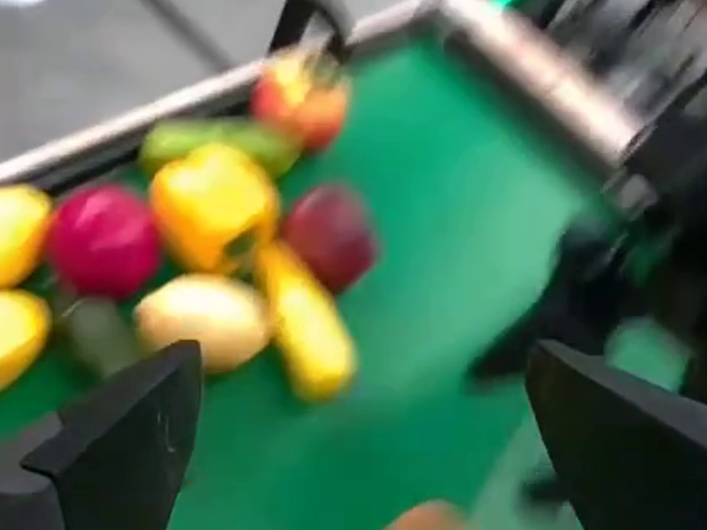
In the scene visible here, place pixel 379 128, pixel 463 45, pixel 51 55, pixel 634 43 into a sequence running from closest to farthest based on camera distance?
1. pixel 379 128
2. pixel 463 45
3. pixel 51 55
4. pixel 634 43

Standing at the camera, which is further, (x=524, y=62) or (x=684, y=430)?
(x=524, y=62)

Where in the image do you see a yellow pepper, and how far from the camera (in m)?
(214,202), 0.349 m

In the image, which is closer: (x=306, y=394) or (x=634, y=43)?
(x=306, y=394)

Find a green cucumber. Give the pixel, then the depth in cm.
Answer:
(175, 138), 40.0 cm

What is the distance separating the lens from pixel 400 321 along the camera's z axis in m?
0.440

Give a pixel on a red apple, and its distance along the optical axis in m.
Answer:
(104, 238), 0.321 m

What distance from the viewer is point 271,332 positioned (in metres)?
0.386

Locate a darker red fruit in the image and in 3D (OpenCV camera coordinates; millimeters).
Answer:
(328, 235), at (-18, -21, 390)

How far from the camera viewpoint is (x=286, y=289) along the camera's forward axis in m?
0.380

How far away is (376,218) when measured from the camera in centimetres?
48.9

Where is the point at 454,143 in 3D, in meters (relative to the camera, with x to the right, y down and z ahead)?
(0.106, -0.128, 0.588)

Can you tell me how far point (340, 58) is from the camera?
56.8 centimetres

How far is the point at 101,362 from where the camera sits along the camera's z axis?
306 mm

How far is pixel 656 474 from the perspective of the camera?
7.4 centimetres

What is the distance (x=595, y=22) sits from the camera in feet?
7.965

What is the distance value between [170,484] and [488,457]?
14.15 inches

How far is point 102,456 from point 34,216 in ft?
1.022

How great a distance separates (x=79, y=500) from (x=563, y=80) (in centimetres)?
79.1

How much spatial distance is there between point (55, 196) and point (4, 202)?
0.062 meters

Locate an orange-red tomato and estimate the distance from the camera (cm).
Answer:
(301, 102), 44.6 cm

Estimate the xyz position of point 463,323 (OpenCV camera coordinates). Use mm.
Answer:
(91, 49, 464)
